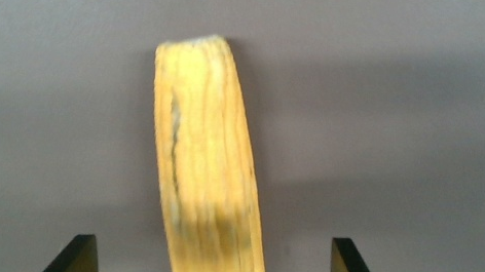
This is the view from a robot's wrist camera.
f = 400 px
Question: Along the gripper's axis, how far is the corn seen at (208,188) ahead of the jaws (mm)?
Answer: Approximately 24 millimeters.

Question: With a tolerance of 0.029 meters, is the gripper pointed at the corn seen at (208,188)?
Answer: Yes.

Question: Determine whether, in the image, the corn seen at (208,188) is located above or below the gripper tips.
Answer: Above.

